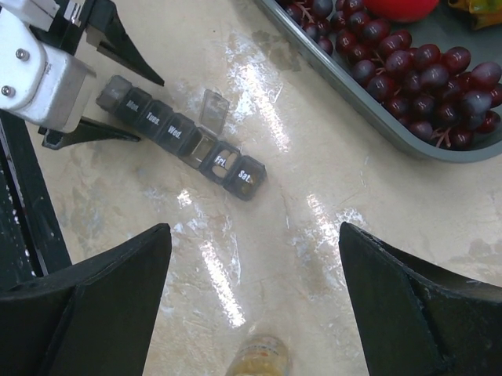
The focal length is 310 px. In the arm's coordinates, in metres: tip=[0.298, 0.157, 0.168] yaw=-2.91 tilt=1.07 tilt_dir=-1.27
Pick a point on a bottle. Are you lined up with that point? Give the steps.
Bottle: at (262, 356)
Where the gripper would land if lowered straight down: (275, 241)
Offset right in the image: about -0.008 m
Offset up in the image: about -0.093 m
Image right, in the arm's axes = (cos(yaw), sin(yaw)) = (cos(-2.91), sin(-2.91)) = (-0.973, -0.230)
Image up, in the arm's axes = (-sin(yaw), cos(yaw)) = (0.230, -0.973)
Move = offset right * image right + offset up * image up = -0.008 * (-0.973, -0.230) + (-0.093) * (0.230, -0.973) = (-0.014, 0.092) m
Goal = tip + move = (0.298, 0.157) + (-0.014, 0.092) = (0.284, 0.249) m
Length of the move = sqrt((-0.014)^2 + 0.092^2) = 0.093 m
Lined up (within 0.02 m)? 0.093 >= 0.02, so no
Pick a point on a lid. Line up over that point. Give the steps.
Lid: at (215, 105)
Where the gripper would land if lowered straight down: (275, 241)
Offset right in the image: about -0.064 m
Offset up in the image: about 0.144 m
Image right, in the arm's axes = (cos(yaw), sin(yaw)) = (cos(-2.91), sin(-2.91)) = (-0.973, -0.230)
Image up, in the arm's axes = (-sin(yaw), cos(yaw)) = (0.230, -0.973)
Move = offset right * image right + offset up * image up = -0.064 * (-0.973, -0.230) + 0.144 * (0.230, -0.973) = (0.095, -0.125) m
Goal = tip + move = (0.298, 0.157) + (0.095, -0.125) = (0.393, 0.032) m
Length of the move = sqrt(0.095^2 + (-0.125)^2) = 0.157 m
Already lined up (within 0.02 m)? 0.157 >= 0.02, so no
